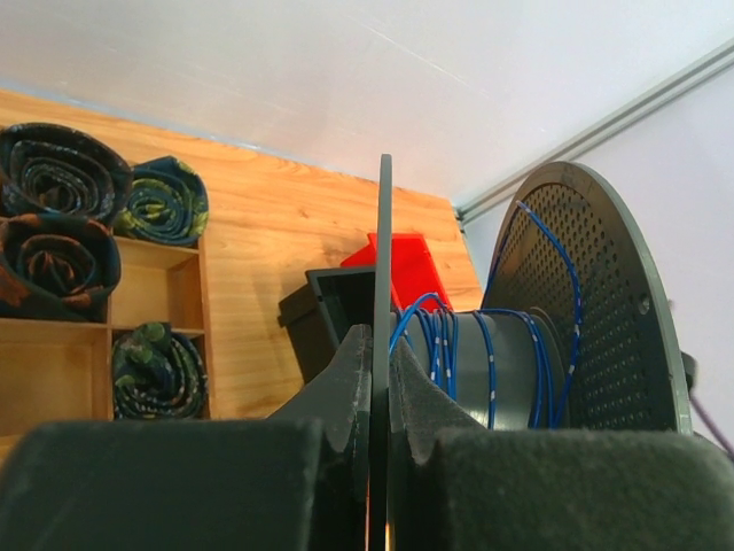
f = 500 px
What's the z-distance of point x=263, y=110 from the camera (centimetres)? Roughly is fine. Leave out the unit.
62
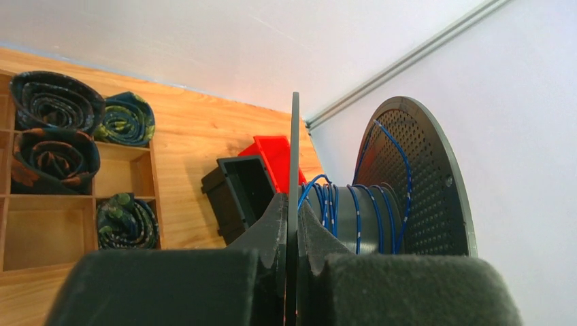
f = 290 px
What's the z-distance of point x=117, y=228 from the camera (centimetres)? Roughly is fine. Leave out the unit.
38
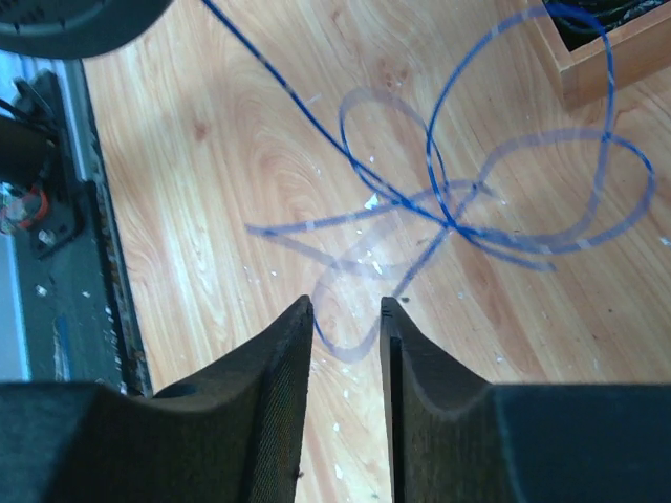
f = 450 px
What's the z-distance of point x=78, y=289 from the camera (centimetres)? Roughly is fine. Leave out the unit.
42
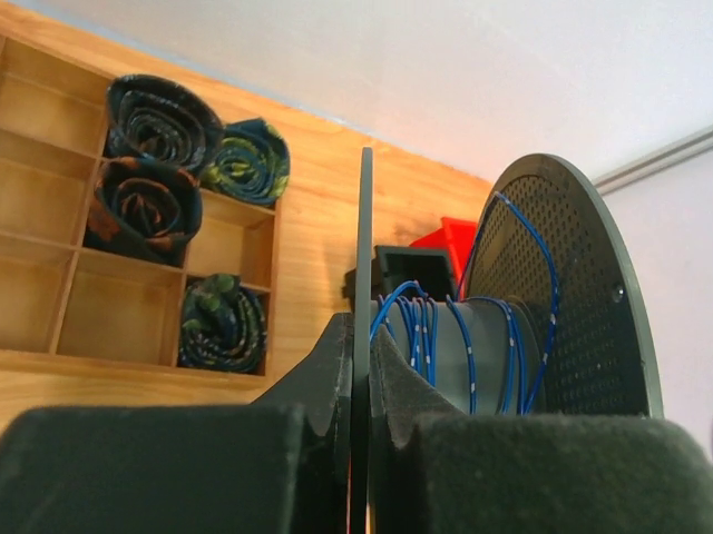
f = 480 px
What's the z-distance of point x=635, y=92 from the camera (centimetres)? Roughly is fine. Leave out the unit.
67
